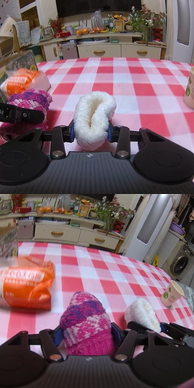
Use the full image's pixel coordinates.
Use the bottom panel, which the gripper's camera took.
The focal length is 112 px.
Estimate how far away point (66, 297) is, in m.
0.219
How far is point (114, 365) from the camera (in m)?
0.053
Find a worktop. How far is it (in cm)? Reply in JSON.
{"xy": [104, 277], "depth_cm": 30.2}
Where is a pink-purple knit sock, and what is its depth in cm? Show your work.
Position in the image: (86, 322)
Opposite edges: (61, 328), (110, 320)
Span in the image = sqrt((110 - 61)^2 + (328 - 320)^2) = 50 px
Real span ≈ 5.7 cm
Distance from the camera = focal length * real span / span in the image = 112 * 5.7 / 50 = 12.8 cm
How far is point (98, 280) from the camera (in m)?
0.286
